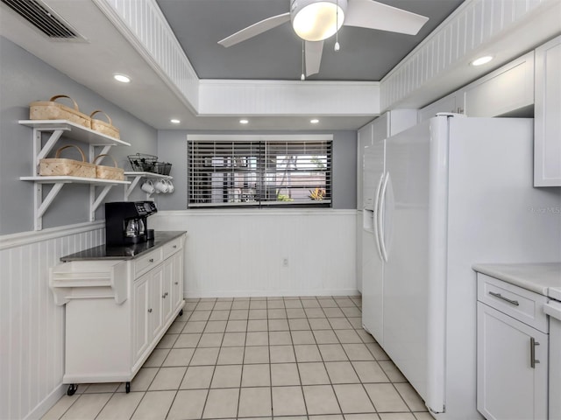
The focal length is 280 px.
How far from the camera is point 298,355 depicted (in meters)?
2.37

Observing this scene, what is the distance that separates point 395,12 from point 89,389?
299cm

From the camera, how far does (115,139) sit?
81.9 inches

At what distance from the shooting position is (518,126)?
1654mm

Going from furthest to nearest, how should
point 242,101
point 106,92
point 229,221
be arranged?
point 229,221
point 242,101
point 106,92

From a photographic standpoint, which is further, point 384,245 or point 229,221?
point 229,221

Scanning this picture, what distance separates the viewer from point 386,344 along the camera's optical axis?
7.32ft

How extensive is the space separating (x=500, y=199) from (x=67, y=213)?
283 centimetres

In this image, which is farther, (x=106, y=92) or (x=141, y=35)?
(x=106, y=92)

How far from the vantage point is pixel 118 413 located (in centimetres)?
176

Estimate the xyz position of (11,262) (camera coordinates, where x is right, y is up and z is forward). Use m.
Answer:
(-1.47, -0.29, 1.55)

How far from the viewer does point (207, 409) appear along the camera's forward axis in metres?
1.79

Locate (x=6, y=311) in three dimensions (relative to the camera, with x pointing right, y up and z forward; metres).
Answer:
(-1.48, -0.55, 1.52)

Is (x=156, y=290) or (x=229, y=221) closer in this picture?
(x=156, y=290)

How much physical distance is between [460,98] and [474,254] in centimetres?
131

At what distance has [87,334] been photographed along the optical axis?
1909 mm

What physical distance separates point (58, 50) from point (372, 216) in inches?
100

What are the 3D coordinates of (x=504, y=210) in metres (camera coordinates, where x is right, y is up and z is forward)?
(1.32, 0.00, 1.66)

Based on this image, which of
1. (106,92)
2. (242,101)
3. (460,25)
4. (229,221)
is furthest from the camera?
(229,221)

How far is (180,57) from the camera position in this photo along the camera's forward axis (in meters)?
2.33

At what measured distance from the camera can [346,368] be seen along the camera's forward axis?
7.18 feet

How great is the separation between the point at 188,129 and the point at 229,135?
1.74 ft

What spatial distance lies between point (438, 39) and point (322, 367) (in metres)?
2.61
